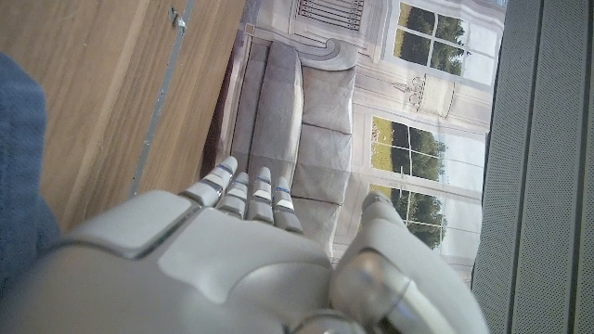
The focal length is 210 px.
### Camera-to-spot at (494, 288) range? Use a full sentence.
The spot at (494, 288) is at a depth of 1.078 m.

### distance camera the spot at (336, 211)
Use a full sentence.
Along the camera's viewing axis, the spot at (336, 211) is 0.570 m out.

### In this picture, how far from the camera is the spot at (428, 118)? Use a full sentence.
Looking through the camera, the spot at (428, 118) is about 0.651 m away.

### What's the range from the camera to the spot at (333, 122)? Use a full sentence.
The spot at (333, 122) has a depth from the camera of 0.568 m.

### What depth would a depth sensor at the camera report for the spot at (529, 135)? Use a full sentence.
In camera coordinates, the spot at (529, 135) has a depth of 1.114 m.

### Can you tell me whether the spot at (352, 151) or the spot at (216, 38) is closer to the camera? Use a full sentence.
Looking at the spot at (352, 151) and the spot at (216, 38), what sits nearer the lens is the spot at (216, 38).

